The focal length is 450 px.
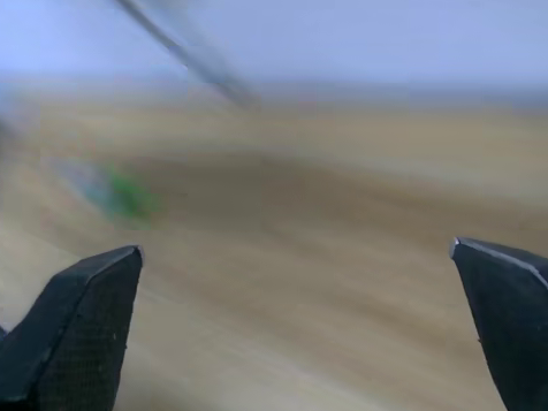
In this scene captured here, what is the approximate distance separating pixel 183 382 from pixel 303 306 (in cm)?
11.4

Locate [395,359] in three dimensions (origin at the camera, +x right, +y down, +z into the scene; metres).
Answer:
(0.075, 0.096, 0.279)

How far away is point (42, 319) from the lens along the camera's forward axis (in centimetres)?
6.6

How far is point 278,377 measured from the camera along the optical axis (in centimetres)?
31.1

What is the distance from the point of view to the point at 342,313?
30.3 centimetres

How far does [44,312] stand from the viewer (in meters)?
0.068

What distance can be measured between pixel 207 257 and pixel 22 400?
0.315m

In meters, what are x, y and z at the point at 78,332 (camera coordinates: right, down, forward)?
(-0.030, 0.019, 0.067)

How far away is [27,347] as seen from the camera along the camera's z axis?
0.061 meters

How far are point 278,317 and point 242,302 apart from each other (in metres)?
0.032

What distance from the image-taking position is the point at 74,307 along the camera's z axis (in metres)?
0.068

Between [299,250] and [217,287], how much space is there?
0.075 metres

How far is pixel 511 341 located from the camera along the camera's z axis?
8.1cm

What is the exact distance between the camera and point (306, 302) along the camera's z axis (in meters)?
0.317

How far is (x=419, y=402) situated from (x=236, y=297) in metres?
0.146

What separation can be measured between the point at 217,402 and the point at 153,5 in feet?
0.946

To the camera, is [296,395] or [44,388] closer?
[44,388]

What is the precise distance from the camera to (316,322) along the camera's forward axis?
1.017ft

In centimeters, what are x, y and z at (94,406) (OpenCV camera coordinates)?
(-2.9, 3.3, 7.2)
